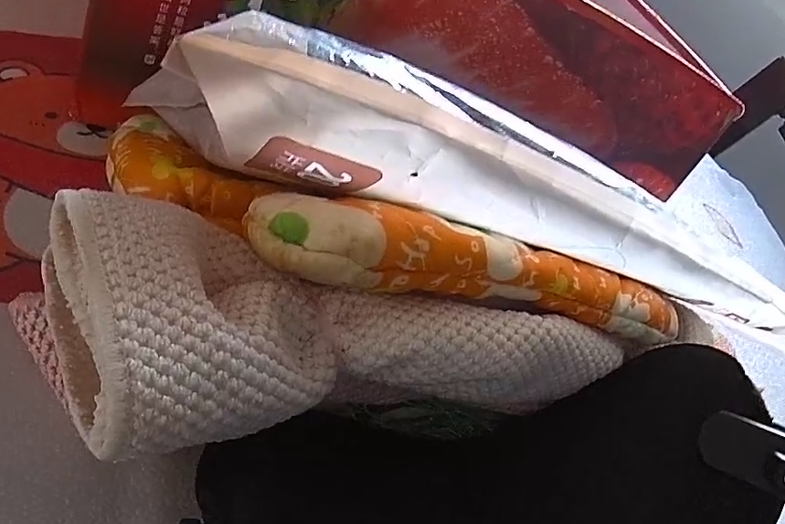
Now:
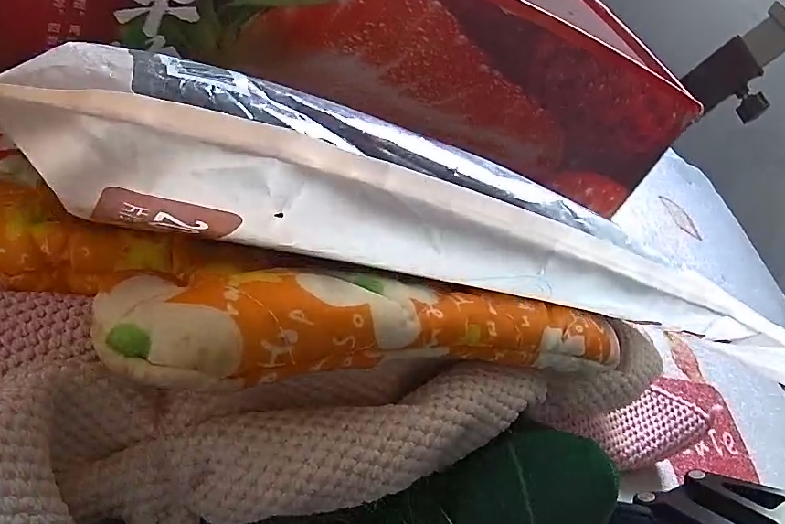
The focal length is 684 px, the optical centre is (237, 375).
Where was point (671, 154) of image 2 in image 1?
[714, 164]
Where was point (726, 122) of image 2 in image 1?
[768, 142]
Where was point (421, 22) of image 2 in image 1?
[494, 14]
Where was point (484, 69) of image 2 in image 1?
[548, 60]
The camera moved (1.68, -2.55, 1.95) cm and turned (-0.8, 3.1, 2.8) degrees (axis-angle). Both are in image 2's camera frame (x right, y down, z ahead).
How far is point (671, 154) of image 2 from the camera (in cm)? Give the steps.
In image 1: (714, 164)
Lens distortion: too large to triangulate
Depth by eye ≈ 59.8 cm
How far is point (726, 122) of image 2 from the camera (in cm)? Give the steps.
In image 1: (768, 142)
Lens distortion: too large to triangulate
Depth by eye ≈ 89.8 cm
